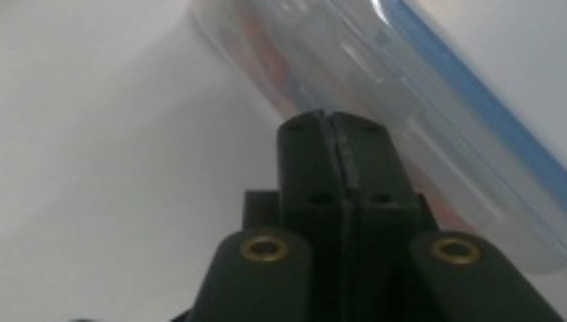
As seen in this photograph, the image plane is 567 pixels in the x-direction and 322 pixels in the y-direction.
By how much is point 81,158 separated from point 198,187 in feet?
0.091

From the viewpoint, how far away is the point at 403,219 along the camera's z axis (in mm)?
84

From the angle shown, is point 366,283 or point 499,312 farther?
point 366,283

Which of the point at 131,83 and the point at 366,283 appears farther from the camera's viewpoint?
the point at 131,83

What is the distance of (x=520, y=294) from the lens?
0.067 metres

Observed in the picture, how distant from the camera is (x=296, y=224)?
8.6 centimetres

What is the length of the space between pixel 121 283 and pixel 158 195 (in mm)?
22

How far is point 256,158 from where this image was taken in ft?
0.466

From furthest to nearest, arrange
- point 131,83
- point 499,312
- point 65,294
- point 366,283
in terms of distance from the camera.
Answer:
point 131,83
point 65,294
point 366,283
point 499,312

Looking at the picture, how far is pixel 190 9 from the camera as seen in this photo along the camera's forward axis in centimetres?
15.4

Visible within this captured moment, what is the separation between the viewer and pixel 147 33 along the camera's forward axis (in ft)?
0.490

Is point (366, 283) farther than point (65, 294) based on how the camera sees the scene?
No

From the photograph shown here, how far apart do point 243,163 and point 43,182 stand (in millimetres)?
46

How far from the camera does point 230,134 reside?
0.144 metres

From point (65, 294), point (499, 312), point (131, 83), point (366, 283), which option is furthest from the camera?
point (131, 83)

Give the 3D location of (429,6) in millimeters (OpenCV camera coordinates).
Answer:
(43, -45, 171)

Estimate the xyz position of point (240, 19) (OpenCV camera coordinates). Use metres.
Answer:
(-0.009, -0.031, 0.126)

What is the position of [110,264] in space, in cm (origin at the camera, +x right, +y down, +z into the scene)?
(-3.8, 2.3, 12.7)

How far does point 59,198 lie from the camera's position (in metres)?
0.131

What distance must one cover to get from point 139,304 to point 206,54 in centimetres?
6.5

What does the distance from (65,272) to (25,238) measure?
12mm

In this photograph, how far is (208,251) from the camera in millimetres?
132
